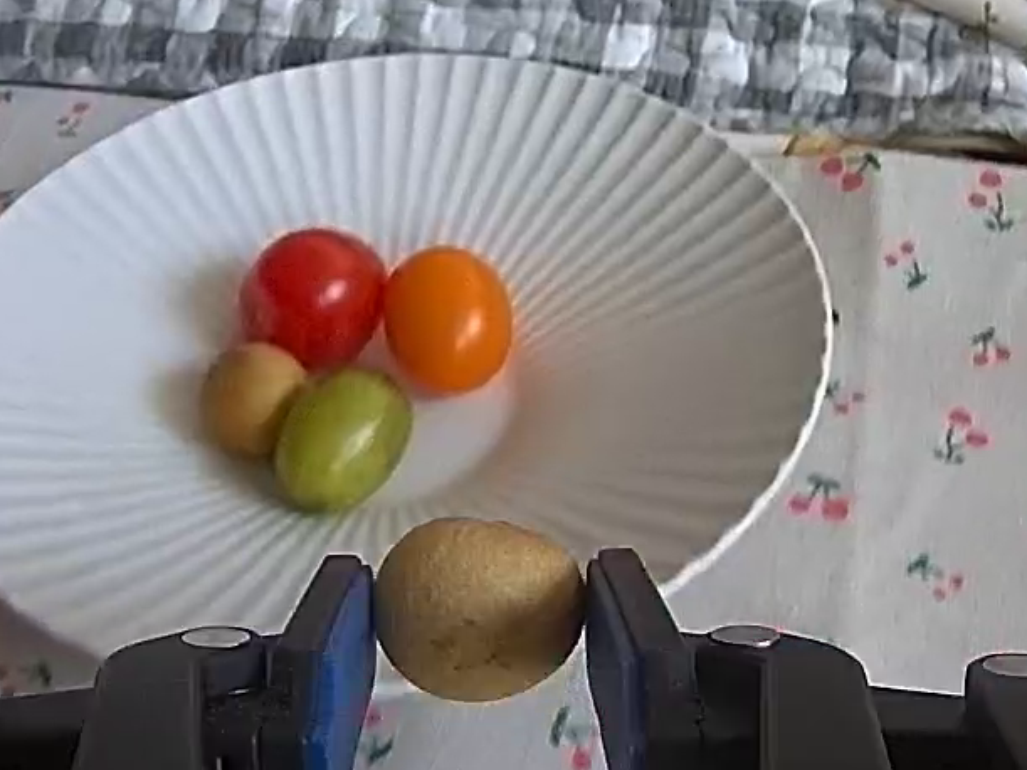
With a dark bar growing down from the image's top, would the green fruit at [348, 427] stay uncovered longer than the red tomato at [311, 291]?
yes
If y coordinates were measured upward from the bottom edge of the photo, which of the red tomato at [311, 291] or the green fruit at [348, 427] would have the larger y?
the red tomato
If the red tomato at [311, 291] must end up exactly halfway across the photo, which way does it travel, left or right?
right
